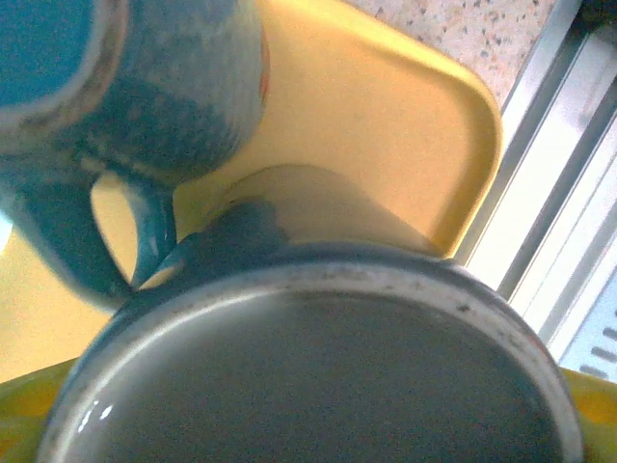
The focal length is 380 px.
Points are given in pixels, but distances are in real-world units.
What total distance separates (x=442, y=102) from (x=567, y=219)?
0.082m

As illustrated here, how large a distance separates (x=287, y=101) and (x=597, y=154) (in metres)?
0.138

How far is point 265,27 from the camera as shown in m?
0.140

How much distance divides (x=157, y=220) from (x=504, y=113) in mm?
143

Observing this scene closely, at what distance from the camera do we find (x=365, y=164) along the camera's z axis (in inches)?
6.07

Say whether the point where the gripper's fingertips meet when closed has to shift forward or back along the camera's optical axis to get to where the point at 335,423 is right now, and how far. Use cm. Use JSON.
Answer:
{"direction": "back", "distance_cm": 3.8}

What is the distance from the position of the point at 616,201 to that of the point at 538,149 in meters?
0.047

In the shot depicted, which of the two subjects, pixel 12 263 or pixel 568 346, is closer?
pixel 12 263

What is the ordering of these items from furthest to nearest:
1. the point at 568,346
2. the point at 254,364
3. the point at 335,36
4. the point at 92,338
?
the point at 568,346 > the point at 92,338 > the point at 335,36 > the point at 254,364

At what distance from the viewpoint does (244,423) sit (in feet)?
0.178

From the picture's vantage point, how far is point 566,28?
0.503ft

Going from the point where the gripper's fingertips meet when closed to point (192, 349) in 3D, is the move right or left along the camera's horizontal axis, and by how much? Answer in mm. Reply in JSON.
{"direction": "left", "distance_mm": 17}

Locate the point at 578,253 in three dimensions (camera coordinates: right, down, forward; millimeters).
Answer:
(126, 10, 173)

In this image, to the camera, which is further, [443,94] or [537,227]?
[537,227]

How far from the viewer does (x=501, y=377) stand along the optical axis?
54 mm

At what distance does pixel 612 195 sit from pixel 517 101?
6.3 centimetres

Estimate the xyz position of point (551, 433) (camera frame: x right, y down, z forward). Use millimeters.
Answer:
(37, 31, 57)

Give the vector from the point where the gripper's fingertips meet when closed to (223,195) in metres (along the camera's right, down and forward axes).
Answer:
(-0.035, -0.048, 0.057)

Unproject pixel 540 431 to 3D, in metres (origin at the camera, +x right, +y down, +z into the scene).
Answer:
(0.036, 0.031, 0.057)

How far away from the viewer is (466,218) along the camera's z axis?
0.520ft

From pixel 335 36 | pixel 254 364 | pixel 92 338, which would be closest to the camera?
pixel 254 364

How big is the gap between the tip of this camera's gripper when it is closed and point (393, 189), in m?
0.089

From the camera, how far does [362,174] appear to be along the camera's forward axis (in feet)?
0.508

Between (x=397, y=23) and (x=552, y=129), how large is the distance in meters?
0.081

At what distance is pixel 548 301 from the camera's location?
0.581 feet

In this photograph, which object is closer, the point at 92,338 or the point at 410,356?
the point at 410,356

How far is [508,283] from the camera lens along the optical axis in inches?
6.86
